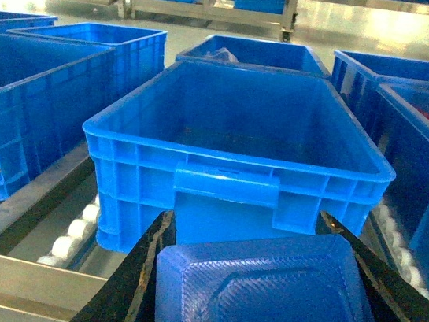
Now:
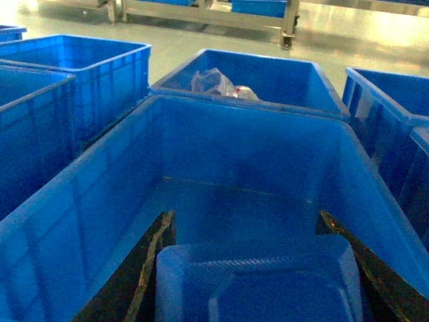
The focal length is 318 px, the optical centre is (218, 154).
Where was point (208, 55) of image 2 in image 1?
[216, 40]
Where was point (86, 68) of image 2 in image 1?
[122, 44]
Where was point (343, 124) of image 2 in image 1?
[325, 81]
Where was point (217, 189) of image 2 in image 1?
[228, 136]
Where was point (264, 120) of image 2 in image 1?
[265, 80]
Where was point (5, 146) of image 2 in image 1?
[72, 92]
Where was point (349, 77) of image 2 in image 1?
[337, 57]
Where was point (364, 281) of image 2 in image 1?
on the gripper
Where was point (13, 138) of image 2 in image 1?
[77, 87]
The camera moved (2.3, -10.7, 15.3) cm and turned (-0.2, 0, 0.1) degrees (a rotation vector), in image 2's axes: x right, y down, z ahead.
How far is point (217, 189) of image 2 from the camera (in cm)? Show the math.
Same point in image 1: (228, 136)
Lens distortion: small
With the camera's turn undone = (228, 136) rotated by (0.2, 0, -0.1) degrees = (228, 135)
Parallax in y = 135 - 189 = -54 px
Pixels from centre = 135 - 154 = -19 px
Depth = (focal length · move down - pixels from centre · move ahead) / parallax = (318 · (-10.7) - (-19) · 15.3) / (-54) = (-3402.6 - (-290.7)) / (-54) = -3111.9 / (-54) = 57.6 cm
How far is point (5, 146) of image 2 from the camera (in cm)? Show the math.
Same point in image 1: (72, 92)
Lens distortion: small
With the camera's turn undone = (72, 92) rotated by (0.2, 0, -0.1) degrees = (72, 91)
Parallax in x = 72 - 5 = 67 px
Pixels from centre = 72 - 218 = -146 px
Depth = (focal length · move right - pixels from centre · move ahead) / parallax = (318 · 2.3 - (-146) · 15.3) / 67 = (731.4 - (-2233.8)) / 67 = 2965.2 / 67 = 44.3 cm
